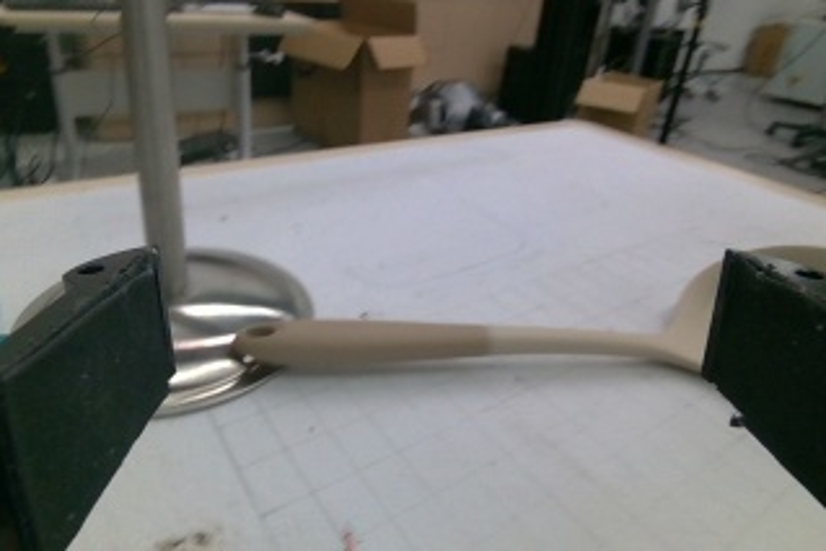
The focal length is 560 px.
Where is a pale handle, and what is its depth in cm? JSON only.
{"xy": [299, 342], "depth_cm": 26.1}
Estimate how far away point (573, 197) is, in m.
0.502
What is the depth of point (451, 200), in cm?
47.5
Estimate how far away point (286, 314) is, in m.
0.300
